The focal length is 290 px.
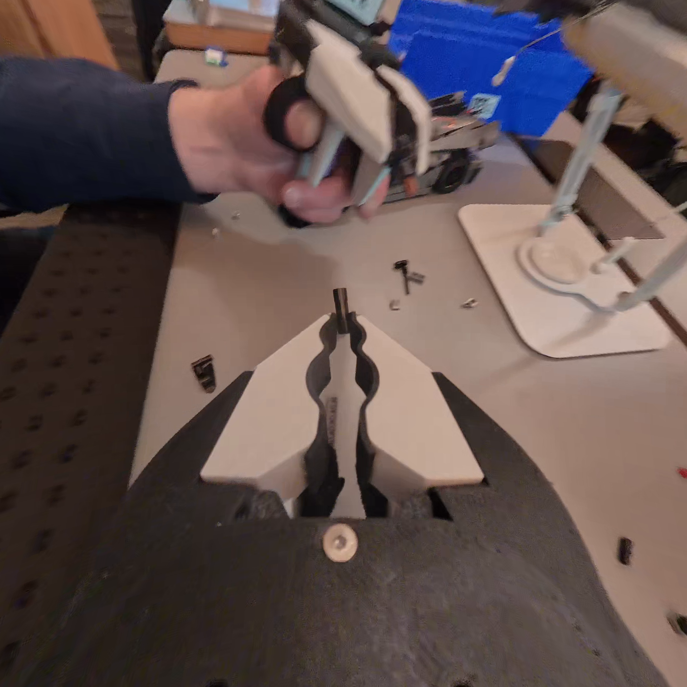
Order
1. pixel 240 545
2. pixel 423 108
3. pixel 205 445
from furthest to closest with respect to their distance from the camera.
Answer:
pixel 423 108, pixel 205 445, pixel 240 545

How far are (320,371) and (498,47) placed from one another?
0.57 metres

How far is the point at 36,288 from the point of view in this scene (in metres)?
0.23

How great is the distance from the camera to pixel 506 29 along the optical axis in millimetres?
532

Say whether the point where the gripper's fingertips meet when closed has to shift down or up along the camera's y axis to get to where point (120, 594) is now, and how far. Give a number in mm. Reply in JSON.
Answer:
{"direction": "down", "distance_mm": 55}

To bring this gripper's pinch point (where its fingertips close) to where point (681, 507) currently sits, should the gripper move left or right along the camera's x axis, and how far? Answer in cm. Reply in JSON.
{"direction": "right", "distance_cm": 24.8}

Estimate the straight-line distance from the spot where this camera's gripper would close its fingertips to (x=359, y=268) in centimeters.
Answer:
16.5

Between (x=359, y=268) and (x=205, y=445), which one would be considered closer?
(x=205, y=445)

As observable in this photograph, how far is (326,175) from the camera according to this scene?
0.21m

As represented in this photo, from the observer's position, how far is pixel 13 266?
1.070 ft

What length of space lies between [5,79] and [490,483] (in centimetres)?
40.6

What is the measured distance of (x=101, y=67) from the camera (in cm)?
23.9

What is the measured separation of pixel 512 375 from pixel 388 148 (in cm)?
22.1

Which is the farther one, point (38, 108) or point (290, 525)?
point (38, 108)

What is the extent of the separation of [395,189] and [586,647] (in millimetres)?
390

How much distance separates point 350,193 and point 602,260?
0.18 metres

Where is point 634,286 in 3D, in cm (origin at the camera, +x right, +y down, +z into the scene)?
(33.0, -6.5, 32.7)

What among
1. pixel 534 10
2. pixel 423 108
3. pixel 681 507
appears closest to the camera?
pixel 423 108

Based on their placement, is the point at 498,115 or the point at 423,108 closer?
the point at 423,108

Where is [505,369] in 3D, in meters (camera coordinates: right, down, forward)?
(0.145, 0.023, 0.259)

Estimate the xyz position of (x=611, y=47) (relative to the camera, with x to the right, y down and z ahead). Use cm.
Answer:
(19.9, -21.9, 21.4)

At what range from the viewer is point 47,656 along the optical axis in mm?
41

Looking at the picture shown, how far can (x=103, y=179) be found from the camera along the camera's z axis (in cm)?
25.3

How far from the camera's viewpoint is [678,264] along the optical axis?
8.90 inches

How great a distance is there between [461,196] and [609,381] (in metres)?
0.28

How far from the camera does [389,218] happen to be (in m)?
0.35

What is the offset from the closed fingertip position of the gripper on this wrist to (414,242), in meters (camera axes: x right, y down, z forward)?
(0.081, -0.101, 0.180)
